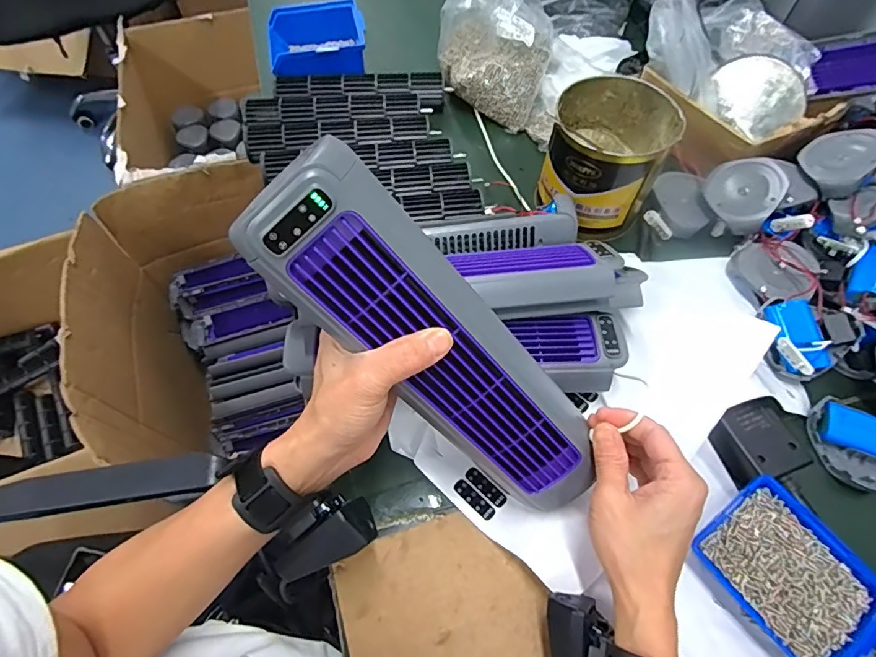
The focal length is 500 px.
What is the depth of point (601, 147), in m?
0.48
